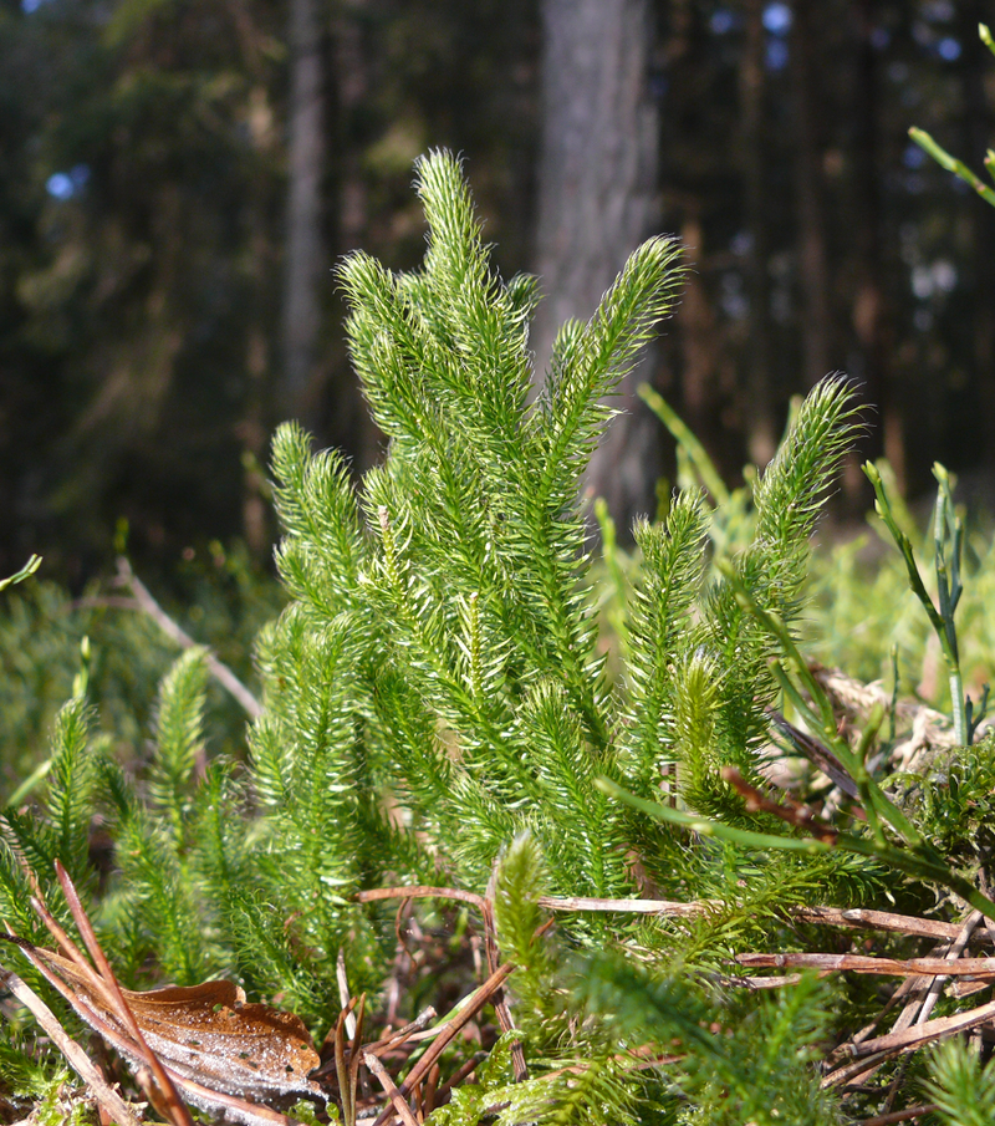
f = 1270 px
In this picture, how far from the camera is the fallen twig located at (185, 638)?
27.1 cm
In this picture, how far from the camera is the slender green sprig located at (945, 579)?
17.6 cm
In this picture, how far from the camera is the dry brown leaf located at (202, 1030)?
15.6 cm
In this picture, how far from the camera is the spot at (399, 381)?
15.8 cm
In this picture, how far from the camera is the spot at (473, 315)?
15.4 cm
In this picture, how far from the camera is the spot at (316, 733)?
16.0 cm
